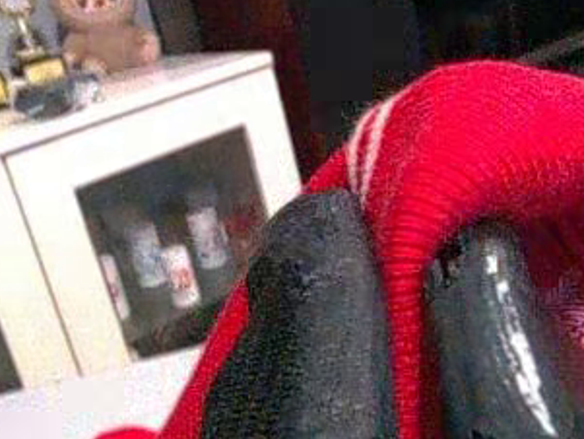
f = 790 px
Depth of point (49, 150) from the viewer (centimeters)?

91 centimeters

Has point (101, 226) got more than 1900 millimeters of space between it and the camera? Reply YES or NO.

NO

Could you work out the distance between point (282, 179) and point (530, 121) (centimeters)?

100 centimeters

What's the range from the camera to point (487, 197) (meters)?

0.08 meters

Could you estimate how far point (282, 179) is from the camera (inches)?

43 inches

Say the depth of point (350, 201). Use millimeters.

81 millimeters

